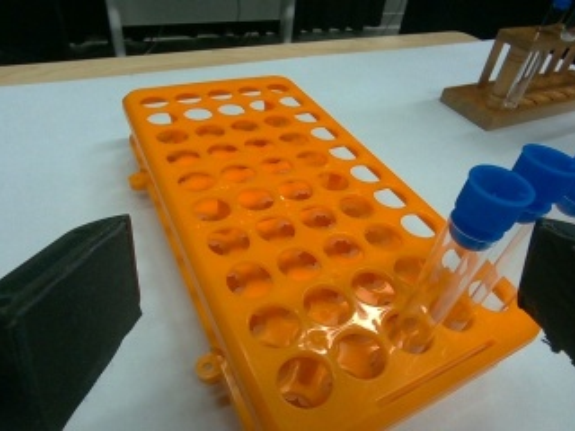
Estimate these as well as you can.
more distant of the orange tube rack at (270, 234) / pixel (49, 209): pixel (49, 209)
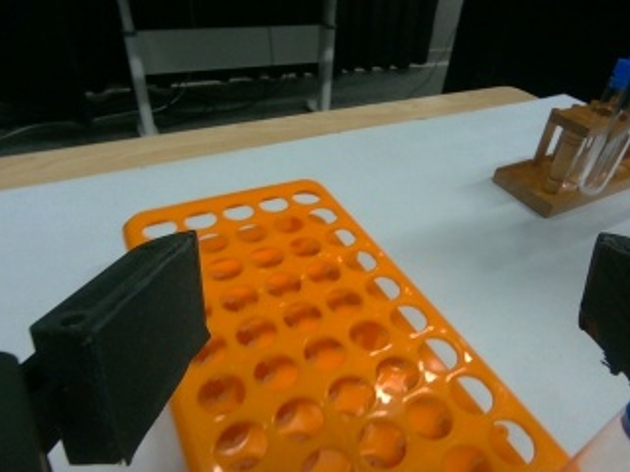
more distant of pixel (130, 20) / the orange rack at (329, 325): pixel (130, 20)
